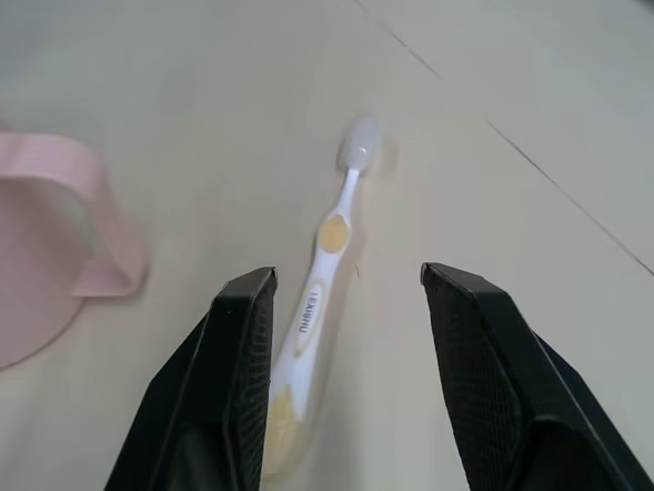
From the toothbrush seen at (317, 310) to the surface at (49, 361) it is 117 mm.
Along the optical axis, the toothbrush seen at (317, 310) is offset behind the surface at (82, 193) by 62 mm.
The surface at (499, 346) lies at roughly 65 mm from the camera.
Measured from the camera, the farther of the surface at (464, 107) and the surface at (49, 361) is the surface at (464, 107).
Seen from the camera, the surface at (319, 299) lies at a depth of 199 mm.
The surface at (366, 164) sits 254 mm from the camera.
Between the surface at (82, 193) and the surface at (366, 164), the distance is 158 mm.
